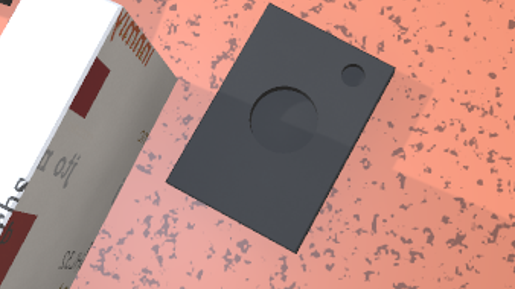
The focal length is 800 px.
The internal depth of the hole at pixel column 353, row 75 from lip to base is 4 millimeters.
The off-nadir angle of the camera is 11 degrees.
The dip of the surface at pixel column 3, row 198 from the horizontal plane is 1 degree.
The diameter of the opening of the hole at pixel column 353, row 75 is 8 millimeters.
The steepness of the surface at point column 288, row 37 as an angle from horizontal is 0 degrees.
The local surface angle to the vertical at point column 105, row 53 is 1 degree.
